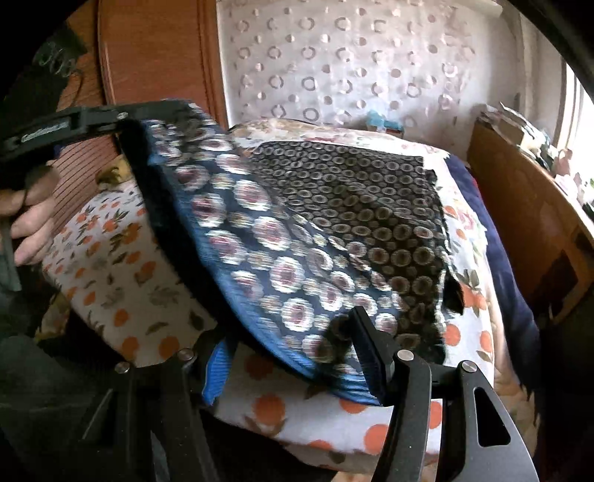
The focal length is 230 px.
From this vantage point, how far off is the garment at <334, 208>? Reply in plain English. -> In this image, the depth of the garment at <334, 208> is roughly 23.6 centimeters.
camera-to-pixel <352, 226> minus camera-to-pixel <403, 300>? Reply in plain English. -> The range offset of pixel <352, 226> beyond pixel <403, 300> is 5.5 centimeters.
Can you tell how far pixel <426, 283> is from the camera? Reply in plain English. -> In camera coordinates, pixel <426, 283> has a depth of 15.5 centimeters.
